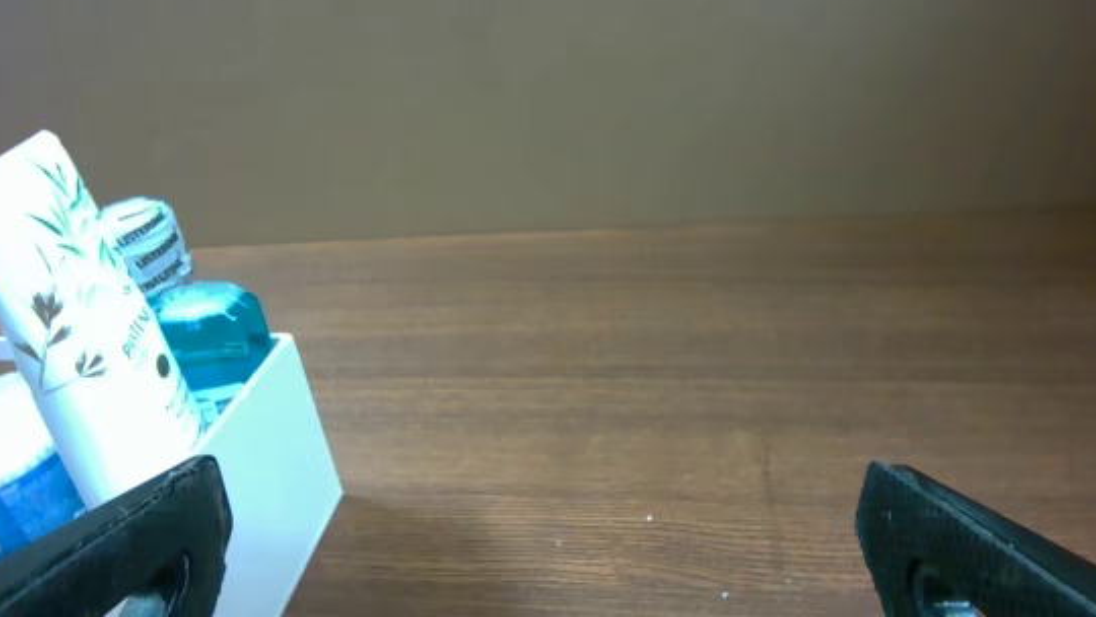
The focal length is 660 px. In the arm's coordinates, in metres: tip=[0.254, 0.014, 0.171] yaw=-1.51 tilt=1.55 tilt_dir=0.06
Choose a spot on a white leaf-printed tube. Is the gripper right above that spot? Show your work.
White leaf-printed tube: at (100, 370)
Spot straight below the gripper: below the image
Offset right in the image ~ -0.152 m
Offset up in the image ~ 0.100 m
Image right, in the arm's axes = (cos(yaw), sin(yaw)) = (cos(-1.51), sin(-1.51)) = (0.061, -0.998)
Image up, in the arm's axes = (-sin(yaw), cos(yaw)) = (0.998, 0.061)
Move = offset right * image right + offset up * image up = -0.152 * (0.061, -0.998) + 0.100 * (0.998, 0.061) = (0.091, 0.158) m
New position = tip + move = (0.254, 0.014) + (0.091, 0.158) = (0.345, 0.172) m
Distance to move = sqrt(0.091**2 + 0.158**2) = 0.182 m
Lined up (within 0.02 m)? 0.182 >= 0.02, so no
